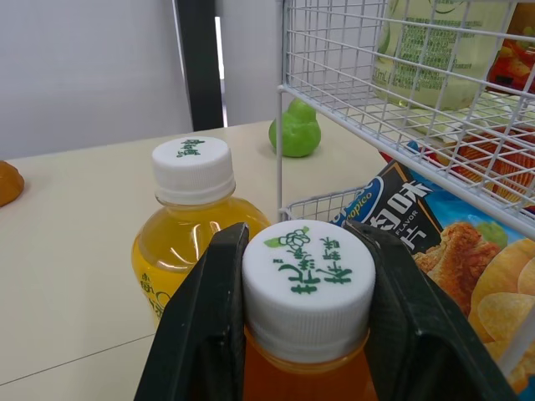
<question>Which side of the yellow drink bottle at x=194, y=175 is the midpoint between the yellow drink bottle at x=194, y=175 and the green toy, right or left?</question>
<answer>Right</answer>
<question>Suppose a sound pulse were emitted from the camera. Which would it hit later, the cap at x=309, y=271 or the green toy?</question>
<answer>The green toy</answer>
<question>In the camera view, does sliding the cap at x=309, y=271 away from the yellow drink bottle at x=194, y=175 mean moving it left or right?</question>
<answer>Right</answer>
